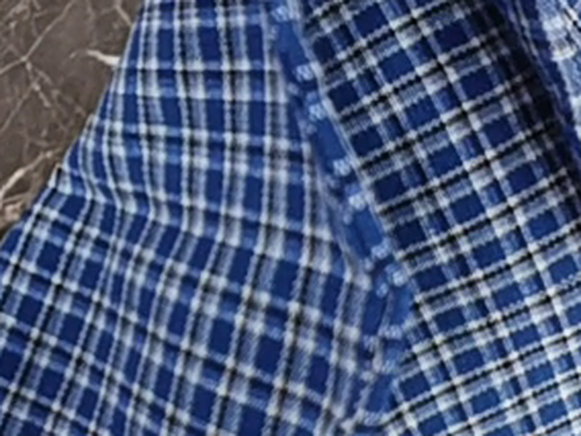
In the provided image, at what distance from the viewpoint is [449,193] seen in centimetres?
9.6

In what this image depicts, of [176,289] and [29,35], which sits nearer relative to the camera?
[176,289]

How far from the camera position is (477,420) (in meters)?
0.100

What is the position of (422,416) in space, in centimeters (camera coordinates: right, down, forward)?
(2.0, 2.9, 9.9)

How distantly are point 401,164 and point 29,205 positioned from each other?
60mm

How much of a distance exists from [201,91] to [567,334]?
0.207 ft

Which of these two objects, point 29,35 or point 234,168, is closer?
point 234,168

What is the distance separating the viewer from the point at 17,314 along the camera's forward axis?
9.5 centimetres

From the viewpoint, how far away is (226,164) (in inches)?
3.21

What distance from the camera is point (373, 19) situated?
0.092 meters

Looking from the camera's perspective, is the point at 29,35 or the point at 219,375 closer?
the point at 219,375

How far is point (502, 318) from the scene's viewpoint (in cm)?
9.9

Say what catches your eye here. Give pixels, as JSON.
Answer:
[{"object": "cloth", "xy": [369, 242]}]

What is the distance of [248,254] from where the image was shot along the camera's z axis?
7.9 centimetres

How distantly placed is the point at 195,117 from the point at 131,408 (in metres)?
0.037

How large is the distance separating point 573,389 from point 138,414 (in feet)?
0.212

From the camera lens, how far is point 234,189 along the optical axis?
0.081 meters

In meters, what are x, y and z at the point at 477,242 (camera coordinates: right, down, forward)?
(0.026, 0.003, 0.097)
